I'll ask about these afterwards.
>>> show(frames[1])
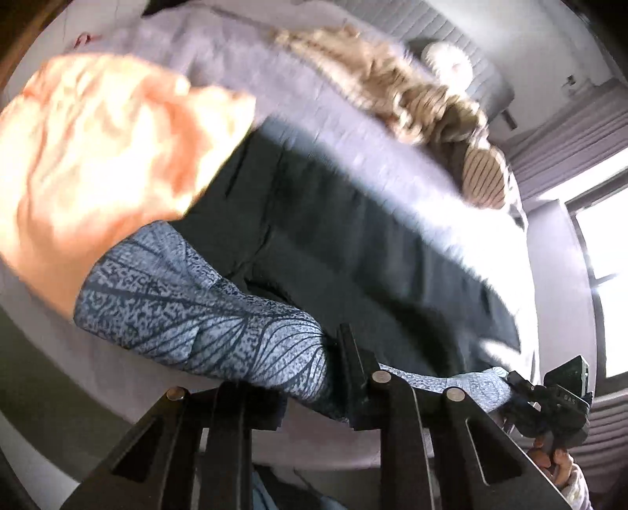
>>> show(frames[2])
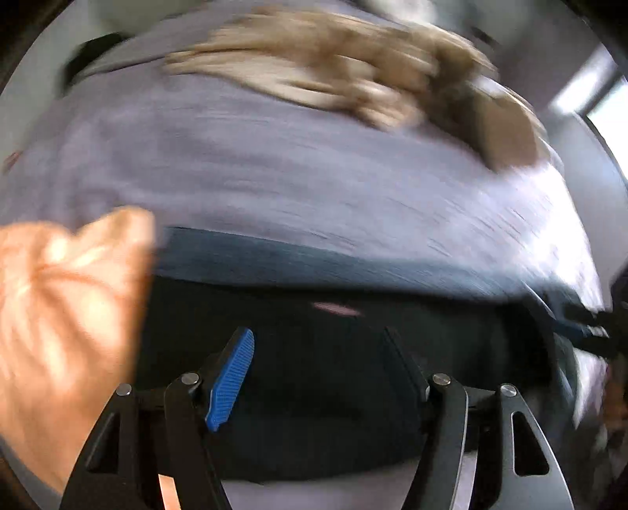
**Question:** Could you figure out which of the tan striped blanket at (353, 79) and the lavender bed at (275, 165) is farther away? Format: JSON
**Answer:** {"answer": "tan striped blanket"}

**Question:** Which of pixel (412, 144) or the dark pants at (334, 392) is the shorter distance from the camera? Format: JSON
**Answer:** {"answer": "dark pants at (334, 392)"}

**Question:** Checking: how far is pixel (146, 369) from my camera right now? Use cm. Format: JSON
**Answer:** {"answer_cm": 13.1}

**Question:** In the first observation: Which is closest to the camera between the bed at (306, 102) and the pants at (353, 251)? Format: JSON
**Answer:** {"answer": "pants"}

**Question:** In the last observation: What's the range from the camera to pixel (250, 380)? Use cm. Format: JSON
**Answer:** {"answer_cm": 14.9}

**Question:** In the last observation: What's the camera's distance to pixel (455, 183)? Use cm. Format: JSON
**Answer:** {"answer_cm": 29.4}

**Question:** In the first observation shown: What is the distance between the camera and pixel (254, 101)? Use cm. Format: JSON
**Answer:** {"answer_cm": 30.5}

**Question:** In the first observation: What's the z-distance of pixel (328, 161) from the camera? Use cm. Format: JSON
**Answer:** {"answer_cm": 31.7}

